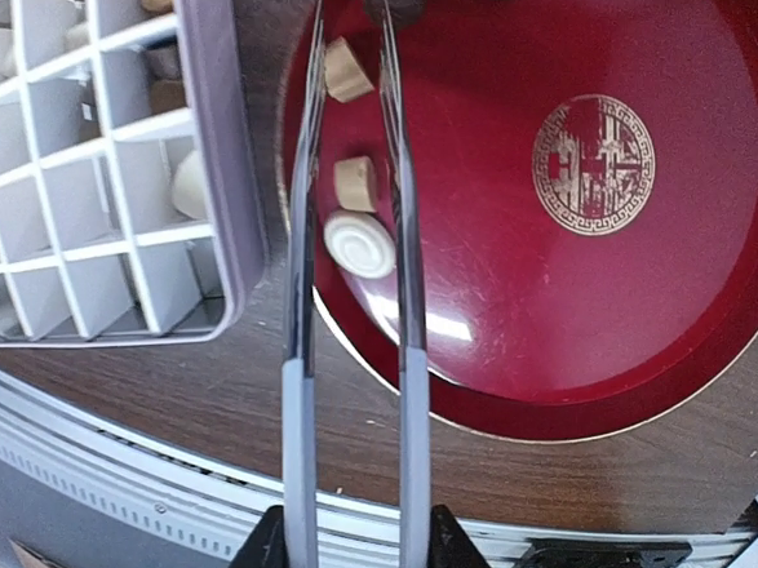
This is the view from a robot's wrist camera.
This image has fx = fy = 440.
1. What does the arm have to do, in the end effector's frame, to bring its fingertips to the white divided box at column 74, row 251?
Using the gripper's own axes, the move from the fingertips to the white divided box at column 74, row 251 is 13.3cm to the left, 3.2cm up and 10.8cm forward.
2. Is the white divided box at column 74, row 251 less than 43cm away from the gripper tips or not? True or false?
true
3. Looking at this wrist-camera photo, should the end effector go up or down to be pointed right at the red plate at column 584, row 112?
Going by the hand-eye camera, the hand must shift toward the red plate up.
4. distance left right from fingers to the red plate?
The TCP must translate sideways to align with the red plate, by 11.0cm to the right.
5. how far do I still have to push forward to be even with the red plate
Projected onto the approach axis, the distance from the fingertips to the red plate comes to 13.5cm.
